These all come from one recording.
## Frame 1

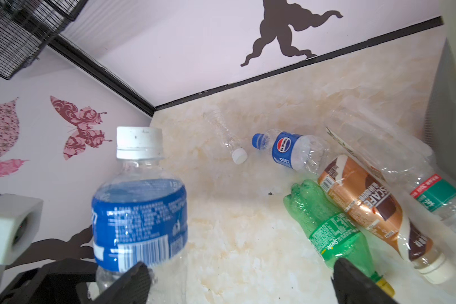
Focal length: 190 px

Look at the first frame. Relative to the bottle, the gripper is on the right.
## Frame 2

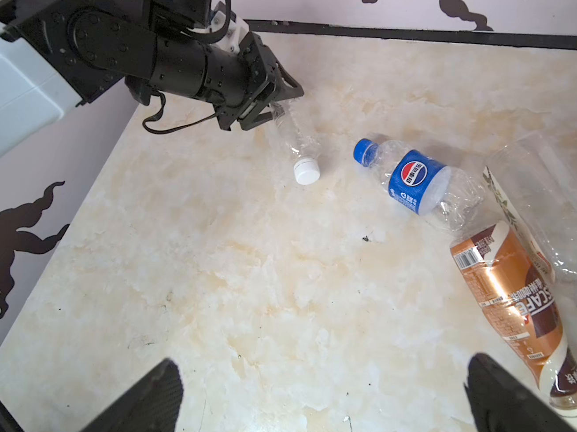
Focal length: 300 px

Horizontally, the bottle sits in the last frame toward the right.
